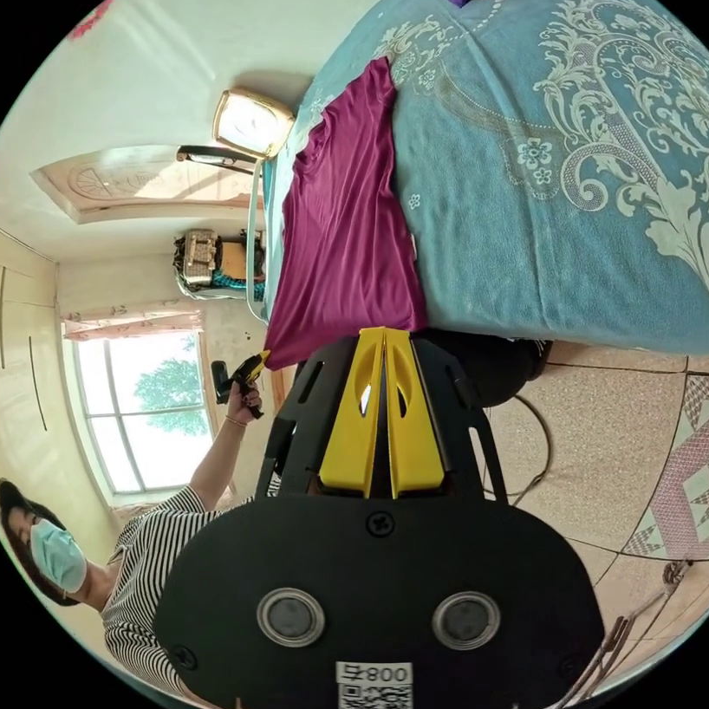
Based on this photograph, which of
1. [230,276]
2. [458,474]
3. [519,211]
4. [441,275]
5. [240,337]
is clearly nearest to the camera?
[458,474]

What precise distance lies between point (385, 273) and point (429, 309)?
8.0 centimetres

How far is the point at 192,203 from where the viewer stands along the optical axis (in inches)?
55.18

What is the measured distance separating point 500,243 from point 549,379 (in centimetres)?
57.9

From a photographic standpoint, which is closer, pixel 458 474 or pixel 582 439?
pixel 458 474

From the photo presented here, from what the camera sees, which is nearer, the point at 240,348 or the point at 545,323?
the point at 545,323

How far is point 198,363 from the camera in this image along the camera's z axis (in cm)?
255.5

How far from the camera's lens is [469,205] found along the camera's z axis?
18.9 centimetres

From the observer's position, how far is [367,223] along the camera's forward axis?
0.31 metres

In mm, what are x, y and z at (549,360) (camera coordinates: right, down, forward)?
(525, 24, 527)

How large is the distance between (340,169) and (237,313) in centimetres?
256.2

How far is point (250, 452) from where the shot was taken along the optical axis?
9.391 feet

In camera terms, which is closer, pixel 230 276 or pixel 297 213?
pixel 297 213

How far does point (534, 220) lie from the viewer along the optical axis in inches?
5.42

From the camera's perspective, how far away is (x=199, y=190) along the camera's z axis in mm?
1251

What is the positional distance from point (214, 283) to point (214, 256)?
28.9cm

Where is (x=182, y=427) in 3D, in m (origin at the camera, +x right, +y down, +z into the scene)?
(-2.181, 0.940, 2.600)

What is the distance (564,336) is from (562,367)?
0.51 meters

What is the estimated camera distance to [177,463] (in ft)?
8.47

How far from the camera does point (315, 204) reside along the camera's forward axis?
0.51 m

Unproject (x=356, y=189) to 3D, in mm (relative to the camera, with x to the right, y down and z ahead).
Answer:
(-2, -267, 340)

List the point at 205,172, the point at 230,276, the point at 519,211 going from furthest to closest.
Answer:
1. the point at 230,276
2. the point at 205,172
3. the point at 519,211

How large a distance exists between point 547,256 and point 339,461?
0.19m
